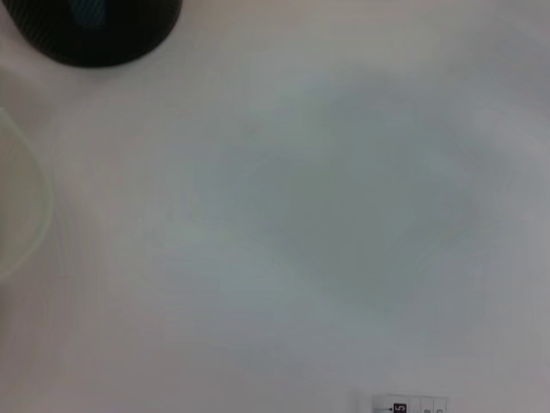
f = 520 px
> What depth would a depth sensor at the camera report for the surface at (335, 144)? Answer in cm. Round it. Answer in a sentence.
From the lens, the surface at (335, 144) is about 24 cm away.
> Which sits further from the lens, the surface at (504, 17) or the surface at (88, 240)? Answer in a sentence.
Comparing the surface at (88, 240) with the surface at (504, 17), the object at greater depth is the surface at (504, 17).
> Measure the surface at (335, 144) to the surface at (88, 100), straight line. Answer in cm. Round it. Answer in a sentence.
The segment joining the surface at (335, 144) and the surface at (88, 100) has a length of 11 cm.
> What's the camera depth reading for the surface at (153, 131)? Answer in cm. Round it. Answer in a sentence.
Looking through the camera, the surface at (153, 131) is about 24 cm away.
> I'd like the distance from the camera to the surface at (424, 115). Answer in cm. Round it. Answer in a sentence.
Relative to the camera, the surface at (424, 115) sits at a depth of 25 cm.
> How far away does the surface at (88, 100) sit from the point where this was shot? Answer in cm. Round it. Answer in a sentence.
The surface at (88, 100) lies at roughly 24 cm from the camera.
